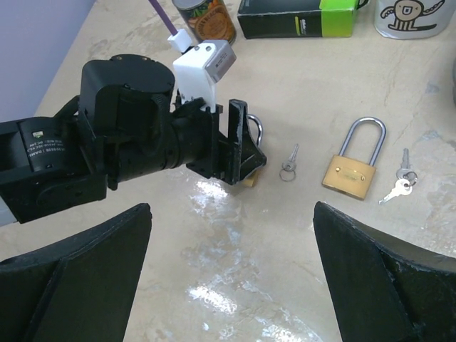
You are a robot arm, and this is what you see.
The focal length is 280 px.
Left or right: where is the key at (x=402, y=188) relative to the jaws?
Should be right.

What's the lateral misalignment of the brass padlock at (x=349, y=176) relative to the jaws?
About 0.153 metres to the right.

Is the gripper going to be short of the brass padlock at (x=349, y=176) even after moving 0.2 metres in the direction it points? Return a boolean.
false

